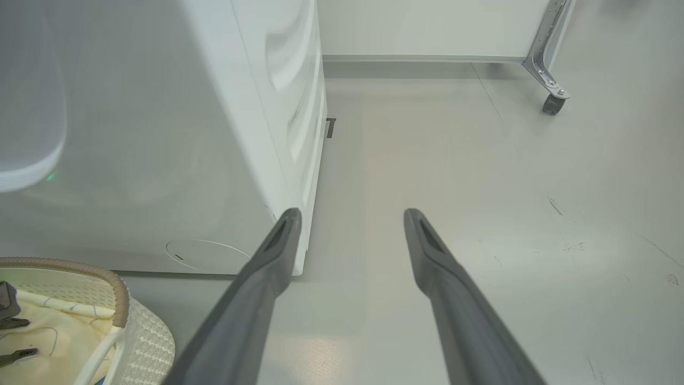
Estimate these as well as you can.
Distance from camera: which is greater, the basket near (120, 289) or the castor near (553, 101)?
The castor is the more distant one.

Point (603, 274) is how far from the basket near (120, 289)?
Roughly 61.6 cm in a straight line.

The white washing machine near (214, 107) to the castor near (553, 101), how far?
Roughly 79.4 cm.

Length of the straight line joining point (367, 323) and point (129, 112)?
It's about 33.5 cm.

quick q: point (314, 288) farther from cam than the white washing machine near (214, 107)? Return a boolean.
True

